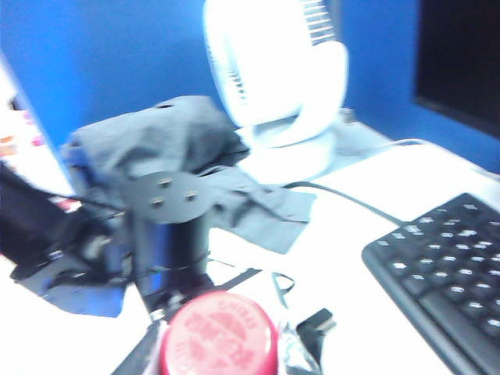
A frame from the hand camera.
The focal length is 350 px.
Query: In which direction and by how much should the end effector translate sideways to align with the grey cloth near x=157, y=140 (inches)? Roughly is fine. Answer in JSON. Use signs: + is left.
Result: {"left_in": 5}
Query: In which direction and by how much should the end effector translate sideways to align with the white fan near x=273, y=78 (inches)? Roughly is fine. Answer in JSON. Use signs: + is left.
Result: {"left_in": -1}
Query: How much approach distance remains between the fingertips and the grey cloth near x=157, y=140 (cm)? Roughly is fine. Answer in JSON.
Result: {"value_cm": 37}
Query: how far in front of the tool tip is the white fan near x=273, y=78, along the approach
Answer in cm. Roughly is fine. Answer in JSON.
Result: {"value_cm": 44}
